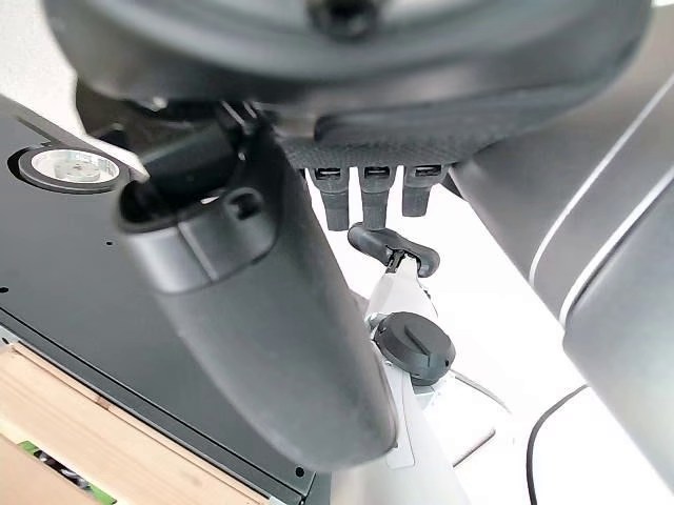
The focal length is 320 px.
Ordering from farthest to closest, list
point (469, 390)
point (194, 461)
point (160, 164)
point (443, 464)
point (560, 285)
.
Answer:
point (469, 390) > point (194, 461) > point (443, 464) > point (560, 285) > point (160, 164)

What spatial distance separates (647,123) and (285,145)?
0.090m

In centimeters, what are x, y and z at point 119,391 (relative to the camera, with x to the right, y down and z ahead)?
(-28.3, 17.2, 42.0)

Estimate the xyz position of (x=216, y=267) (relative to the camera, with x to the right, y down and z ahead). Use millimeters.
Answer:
(-23, 1, 61)

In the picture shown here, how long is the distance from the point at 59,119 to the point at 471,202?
1.016 m

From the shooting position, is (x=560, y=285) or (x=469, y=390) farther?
(x=469, y=390)

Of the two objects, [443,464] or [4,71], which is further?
[4,71]

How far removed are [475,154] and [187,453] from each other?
453 mm

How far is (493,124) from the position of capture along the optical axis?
0.208 ft

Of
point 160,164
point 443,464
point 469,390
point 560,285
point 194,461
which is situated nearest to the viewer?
point 160,164

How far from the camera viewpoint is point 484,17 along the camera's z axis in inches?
1.73

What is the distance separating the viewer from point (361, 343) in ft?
0.287

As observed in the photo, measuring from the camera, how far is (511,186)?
0.110 metres

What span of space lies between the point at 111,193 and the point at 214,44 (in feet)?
2.770

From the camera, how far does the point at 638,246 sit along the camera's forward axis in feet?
0.251

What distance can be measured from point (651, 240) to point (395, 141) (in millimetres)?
65

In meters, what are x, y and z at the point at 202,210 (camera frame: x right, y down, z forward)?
(-0.024, -0.009, 0.058)

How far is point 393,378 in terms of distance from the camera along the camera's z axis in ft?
1.110

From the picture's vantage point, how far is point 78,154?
79.3cm

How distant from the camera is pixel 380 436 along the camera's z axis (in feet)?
0.295

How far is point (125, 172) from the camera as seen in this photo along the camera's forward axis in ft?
2.610

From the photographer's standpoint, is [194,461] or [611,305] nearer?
[611,305]

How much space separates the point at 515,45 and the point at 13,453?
0.533m
